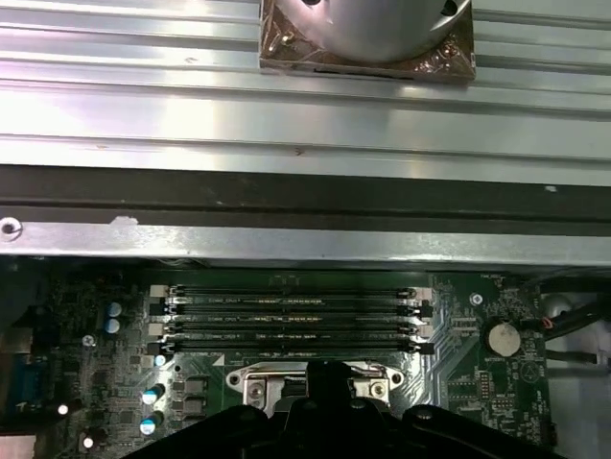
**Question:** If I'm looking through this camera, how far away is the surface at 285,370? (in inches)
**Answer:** 8.5 in

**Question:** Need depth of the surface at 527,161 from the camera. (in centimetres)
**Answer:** 28.5 cm

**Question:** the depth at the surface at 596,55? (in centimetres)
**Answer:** 30.2 cm

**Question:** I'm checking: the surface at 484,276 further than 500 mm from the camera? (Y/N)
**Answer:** N

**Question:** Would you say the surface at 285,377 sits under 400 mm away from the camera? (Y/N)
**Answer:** Y

